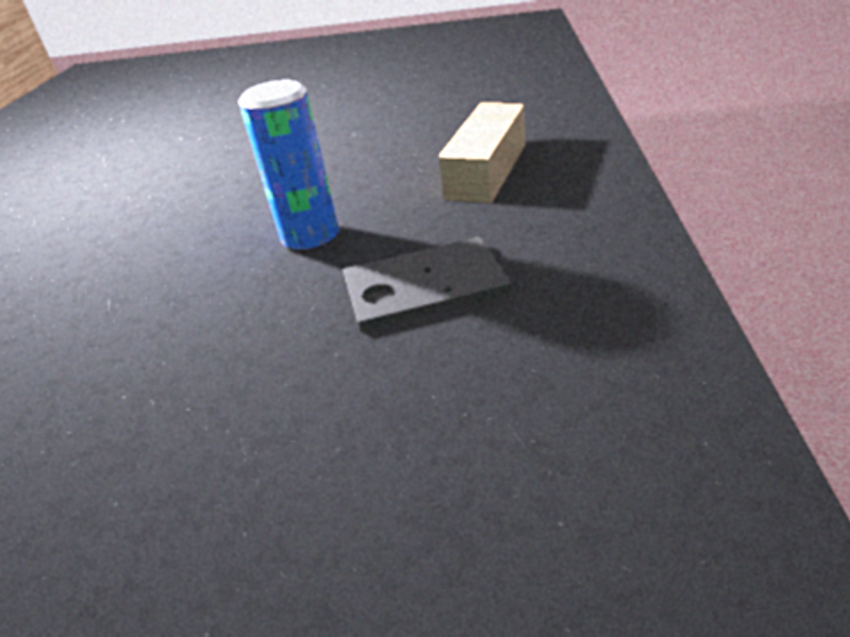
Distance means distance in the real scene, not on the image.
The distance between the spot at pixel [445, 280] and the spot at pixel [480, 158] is 144 mm.
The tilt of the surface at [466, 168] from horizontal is 90°.
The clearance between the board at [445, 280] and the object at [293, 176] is 56 mm.
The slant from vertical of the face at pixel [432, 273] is 89°.
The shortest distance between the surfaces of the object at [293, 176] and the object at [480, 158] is 104 mm.
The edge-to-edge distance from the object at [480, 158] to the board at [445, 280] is 73 mm.
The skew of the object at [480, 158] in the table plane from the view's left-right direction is 69°.
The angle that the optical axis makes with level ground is 38°.
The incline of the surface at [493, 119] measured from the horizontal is 0°.
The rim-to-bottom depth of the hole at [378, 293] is 7 mm.
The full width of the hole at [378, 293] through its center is 26 mm.
